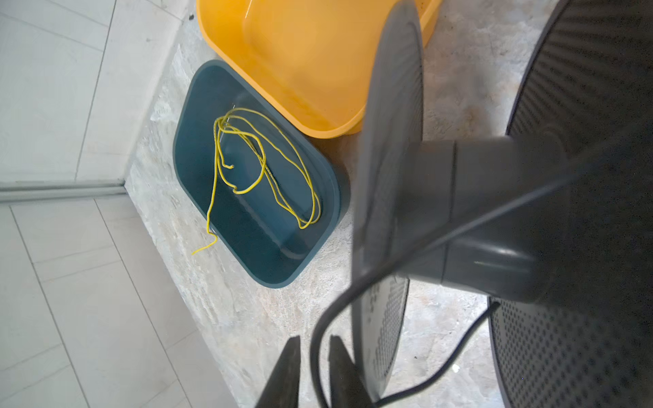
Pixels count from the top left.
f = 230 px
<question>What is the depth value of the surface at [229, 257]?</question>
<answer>39.3 cm</answer>
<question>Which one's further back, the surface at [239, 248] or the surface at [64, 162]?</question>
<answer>the surface at [64, 162]</answer>
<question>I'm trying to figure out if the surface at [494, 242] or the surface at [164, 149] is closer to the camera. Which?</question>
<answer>the surface at [494, 242]</answer>
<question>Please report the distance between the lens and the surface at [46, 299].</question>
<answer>40.3 cm</answer>
